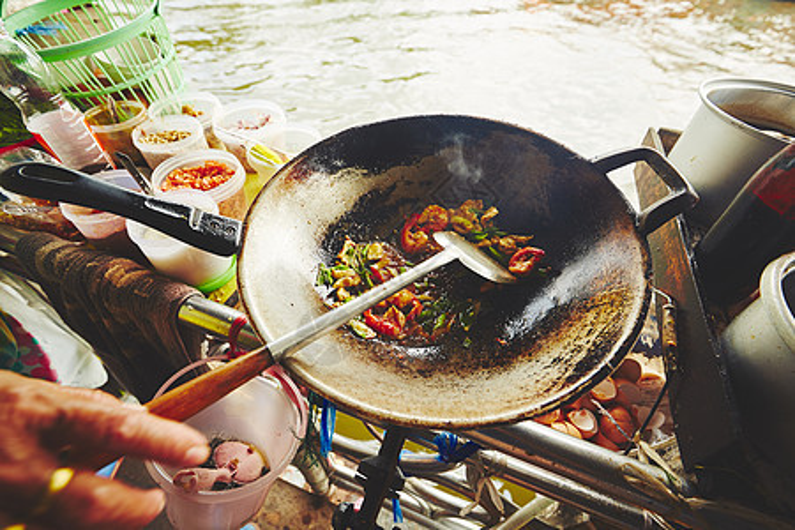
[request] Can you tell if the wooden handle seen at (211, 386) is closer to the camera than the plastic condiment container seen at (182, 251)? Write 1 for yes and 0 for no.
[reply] 1
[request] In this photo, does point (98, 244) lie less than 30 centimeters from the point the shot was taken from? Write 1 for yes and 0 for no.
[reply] 0
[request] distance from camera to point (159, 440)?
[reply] About 22.5 centimeters.
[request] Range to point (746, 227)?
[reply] 44.2 centimeters or so.
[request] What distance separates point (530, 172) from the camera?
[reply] Around 50.1 centimeters.
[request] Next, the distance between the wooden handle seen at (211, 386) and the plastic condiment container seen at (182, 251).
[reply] Close to 23.9 centimeters.
